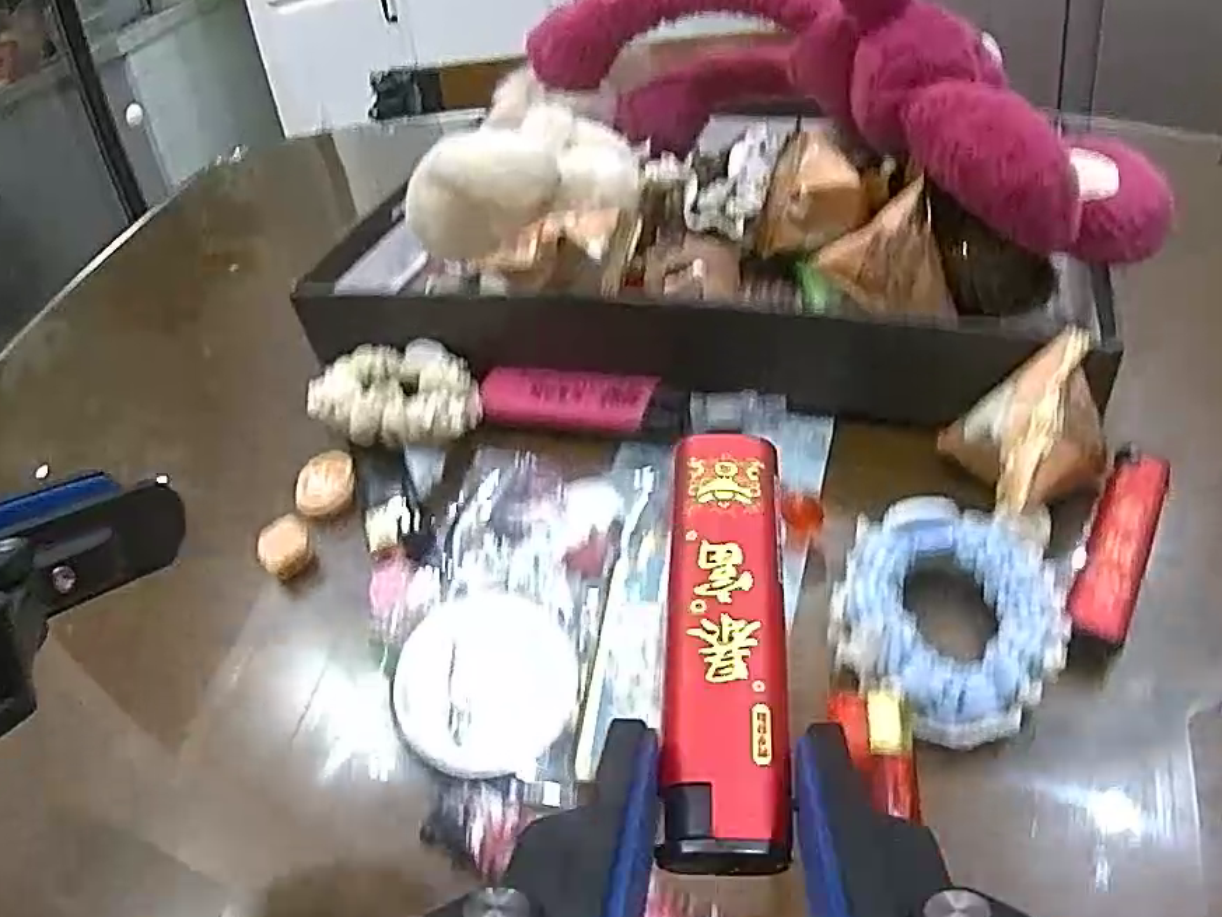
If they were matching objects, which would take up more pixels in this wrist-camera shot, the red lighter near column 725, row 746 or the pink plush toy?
the red lighter
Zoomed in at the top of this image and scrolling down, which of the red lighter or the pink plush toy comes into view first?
the pink plush toy
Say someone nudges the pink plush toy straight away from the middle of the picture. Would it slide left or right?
right
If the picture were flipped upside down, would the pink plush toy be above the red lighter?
no
